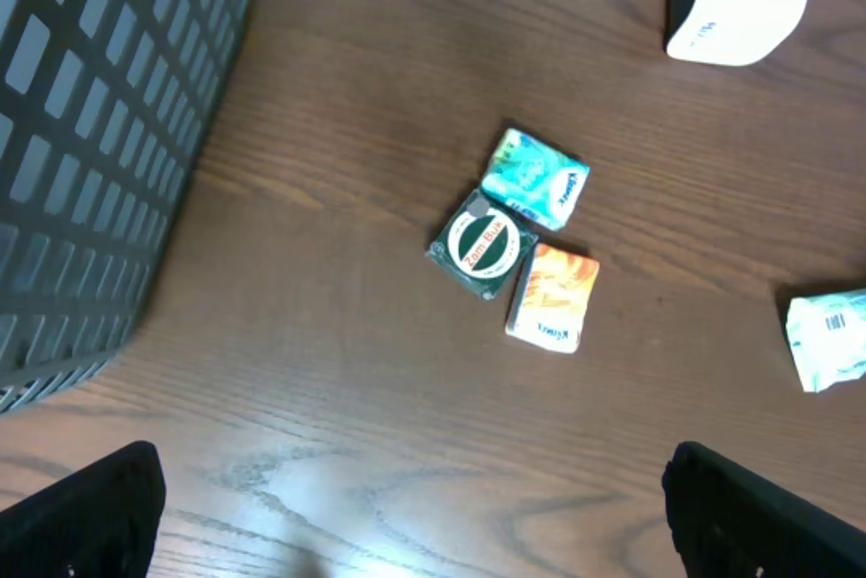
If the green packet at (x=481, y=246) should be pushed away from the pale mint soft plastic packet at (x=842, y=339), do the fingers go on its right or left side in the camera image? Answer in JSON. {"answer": "right"}
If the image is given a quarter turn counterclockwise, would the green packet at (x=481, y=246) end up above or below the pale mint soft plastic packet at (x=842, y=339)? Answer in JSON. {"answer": "below"}
